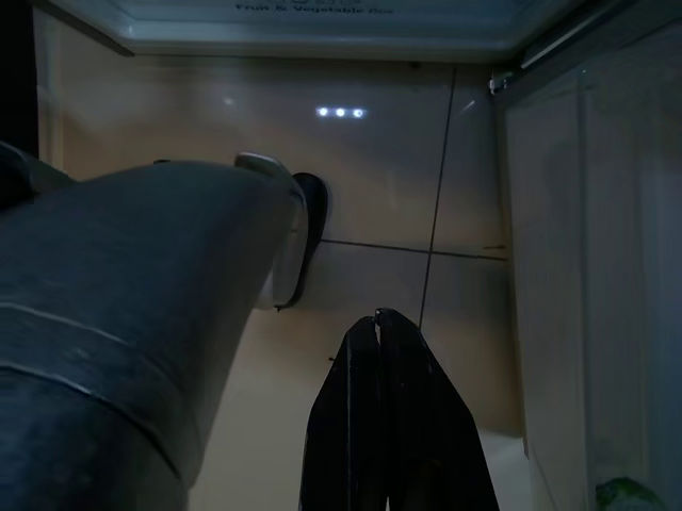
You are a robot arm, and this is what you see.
What is the distance between the camera and the surface at 457,76 in m? Leave out the unit.

0.593

What is the distance between the camera and the surface at 362,340 in m? Leave out the unit.

0.091

What is the distance between the camera and the surface at 460,133 in m? Leave out the unit.

0.603

What is the distance between the camera and the surface at 504,97 in m? Leave out the unit.

0.529

